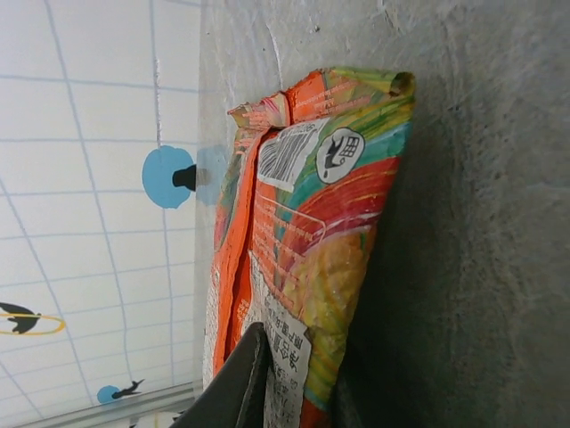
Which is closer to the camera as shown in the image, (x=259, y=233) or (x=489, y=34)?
(x=489, y=34)

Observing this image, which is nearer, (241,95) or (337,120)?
(337,120)

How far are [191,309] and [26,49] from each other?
433 mm

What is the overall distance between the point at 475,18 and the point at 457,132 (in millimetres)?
18

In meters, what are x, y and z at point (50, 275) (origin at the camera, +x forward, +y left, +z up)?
(0.446, 0.308, -0.078)

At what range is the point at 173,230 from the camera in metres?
0.47

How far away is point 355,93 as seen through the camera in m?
0.07

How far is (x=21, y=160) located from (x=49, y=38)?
12.7cm

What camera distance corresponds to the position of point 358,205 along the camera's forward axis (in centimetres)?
6.2

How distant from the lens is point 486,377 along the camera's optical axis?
5.9 cm

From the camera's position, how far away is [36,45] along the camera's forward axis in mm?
284

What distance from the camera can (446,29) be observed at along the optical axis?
2.39 inches

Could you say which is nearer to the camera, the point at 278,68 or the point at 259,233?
the point at 259,233

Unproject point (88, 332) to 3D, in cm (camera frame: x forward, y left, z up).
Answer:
(54.7, 31.7, -18.6)

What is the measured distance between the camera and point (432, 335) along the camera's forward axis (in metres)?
0.07

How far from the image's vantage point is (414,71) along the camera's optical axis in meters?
0.07

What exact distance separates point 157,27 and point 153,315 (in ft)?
1.44

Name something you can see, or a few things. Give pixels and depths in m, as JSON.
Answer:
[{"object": "orange packet", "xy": [313, 223], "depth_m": 0.072}]
